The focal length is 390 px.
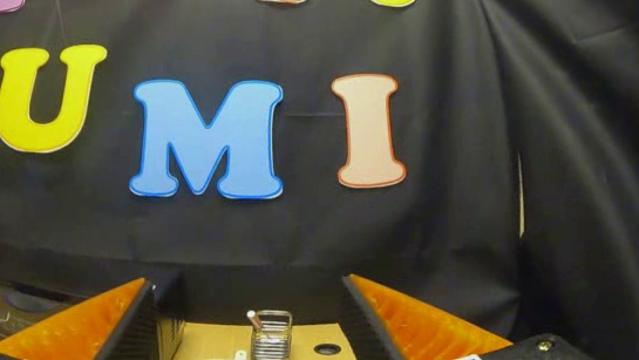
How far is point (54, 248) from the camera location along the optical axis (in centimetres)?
73.0

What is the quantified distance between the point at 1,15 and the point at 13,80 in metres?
0.264

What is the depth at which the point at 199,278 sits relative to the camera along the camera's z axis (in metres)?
0.792

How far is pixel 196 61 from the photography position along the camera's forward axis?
31.76 inches

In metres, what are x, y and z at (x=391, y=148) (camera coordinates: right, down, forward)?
(0.171, -0.080, 0.875)

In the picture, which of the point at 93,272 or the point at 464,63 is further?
the point at 464,63

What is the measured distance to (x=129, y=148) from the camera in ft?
2.532

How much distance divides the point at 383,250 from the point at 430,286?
17.3cm

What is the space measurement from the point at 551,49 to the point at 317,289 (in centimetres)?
85.7

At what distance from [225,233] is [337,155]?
31.9 cm

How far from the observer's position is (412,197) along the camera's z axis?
87.8cm

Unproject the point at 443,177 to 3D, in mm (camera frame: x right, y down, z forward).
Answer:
(307, 2, 890)

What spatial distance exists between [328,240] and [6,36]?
1.073 m

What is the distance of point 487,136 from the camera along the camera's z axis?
0.891m

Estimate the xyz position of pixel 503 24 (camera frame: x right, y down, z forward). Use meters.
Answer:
(0.541, -0.456, 0.875)

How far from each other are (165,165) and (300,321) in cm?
51.9

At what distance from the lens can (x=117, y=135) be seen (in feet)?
2.523

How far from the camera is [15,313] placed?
0.410 m

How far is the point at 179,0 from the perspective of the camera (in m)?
0.813
